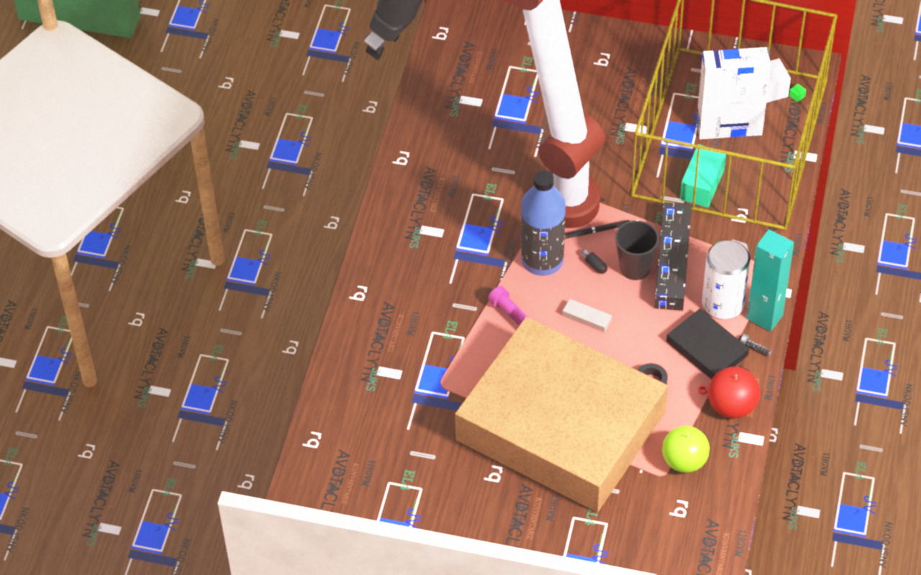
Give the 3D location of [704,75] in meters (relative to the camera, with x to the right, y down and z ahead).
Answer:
(0.386, -0.336, 3.878)

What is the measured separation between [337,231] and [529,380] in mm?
1518

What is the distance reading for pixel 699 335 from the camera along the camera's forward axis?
373.7cm

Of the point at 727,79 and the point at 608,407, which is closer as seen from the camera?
the point at 608,407

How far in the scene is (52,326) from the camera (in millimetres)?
4953

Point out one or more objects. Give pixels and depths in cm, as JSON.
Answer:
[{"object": "bottle", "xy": [542, 226], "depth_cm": 373.2}, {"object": "box", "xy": [706, 343], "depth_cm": 372.7}]

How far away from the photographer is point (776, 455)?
474.2 centimetres

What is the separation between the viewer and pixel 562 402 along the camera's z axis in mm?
3607

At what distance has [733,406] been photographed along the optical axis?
11.900ft

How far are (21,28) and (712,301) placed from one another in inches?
88.38

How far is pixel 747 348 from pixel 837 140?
5.182 ft

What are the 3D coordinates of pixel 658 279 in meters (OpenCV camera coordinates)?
(0.306, -0.012, 3.783)

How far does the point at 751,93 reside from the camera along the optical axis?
3.912 m

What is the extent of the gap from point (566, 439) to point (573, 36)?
85.8cm

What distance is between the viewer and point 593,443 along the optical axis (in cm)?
356.4

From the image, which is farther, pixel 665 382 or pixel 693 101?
pixel 693 101

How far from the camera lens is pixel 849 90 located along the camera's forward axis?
5284 millimetres

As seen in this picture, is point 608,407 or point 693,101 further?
point 693,101
